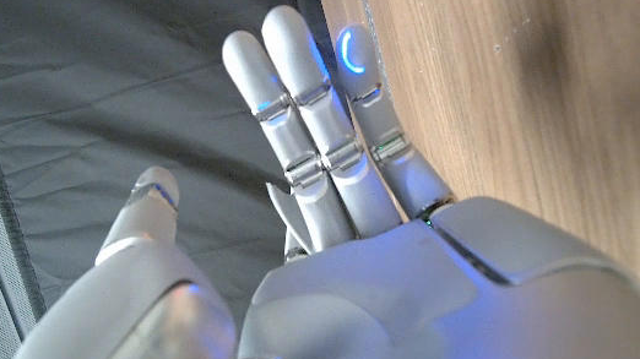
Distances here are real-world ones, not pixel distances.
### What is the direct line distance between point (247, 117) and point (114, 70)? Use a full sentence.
In the real scene, point (247, 117) and point (114, 70) are separated by 0.323 metres, point to point.

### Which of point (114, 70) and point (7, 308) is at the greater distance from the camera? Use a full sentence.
Comparing how far point (114, 70) and point (7, 308) are from the camera, the farther is point (7, 308).

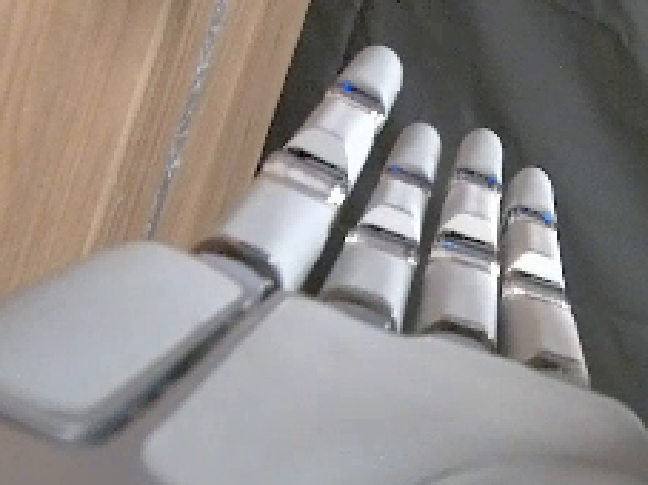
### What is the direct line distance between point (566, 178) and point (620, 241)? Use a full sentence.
In the real scene, point (566, 178) and point (620, 241) are separated by 0.100 metres, point to point.

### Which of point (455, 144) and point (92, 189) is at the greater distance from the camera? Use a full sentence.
Comparing how far point (455, 144) and point (92, 189) are from the camera, the farther is point (455, 144).

